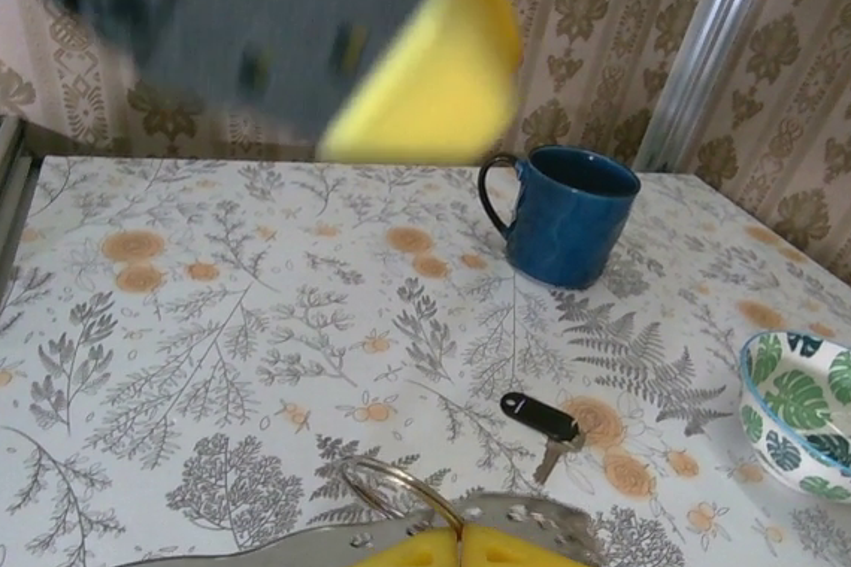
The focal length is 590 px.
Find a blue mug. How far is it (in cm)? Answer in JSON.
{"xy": [565, 217], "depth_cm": 42.0}
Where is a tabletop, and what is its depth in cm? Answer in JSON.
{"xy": [193, 366], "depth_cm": 32.7}
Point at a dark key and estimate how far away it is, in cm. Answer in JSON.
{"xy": [539, 418], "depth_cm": 34.2}
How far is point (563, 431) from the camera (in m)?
0.336
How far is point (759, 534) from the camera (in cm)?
31.1
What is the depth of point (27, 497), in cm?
24.9
